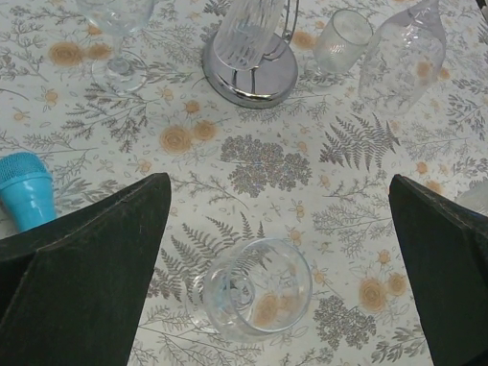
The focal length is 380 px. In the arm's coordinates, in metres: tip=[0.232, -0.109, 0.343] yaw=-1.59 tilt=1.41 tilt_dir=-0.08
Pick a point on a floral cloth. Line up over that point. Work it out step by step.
Floral cloth: at (298, 171)
Going straight down, the gripper lands at: (176, 290)
Gap right in the image ~ 0.144 m
Gap up in the image ~ 0.164 m
Image right, in the arm's axes = (cos(yaw), sin(yaw)) = (cos(-1.59), sin(-1.59)) = (-0.019, -1.000)
Image up, in the arm's axes = (-sin(yaw), cos(yaw)) = (1.000, -0.019)
Move = gap right * image right + gap up * image up = 0.144 * (-0.019, -1.000) + 0.164 * (1.000, -0.019) = (0.161, -0.147) m
New position = tip + move = (0.232, -0.109) + (0.161, -0.147) = (0.393, -0.256) m
Distance to move = sqrt(0.161**2 + (-0.147)**2) = 0.218 m
Lined up to begin with (within 0.02 m)? 0.218 >= 0.02, so no
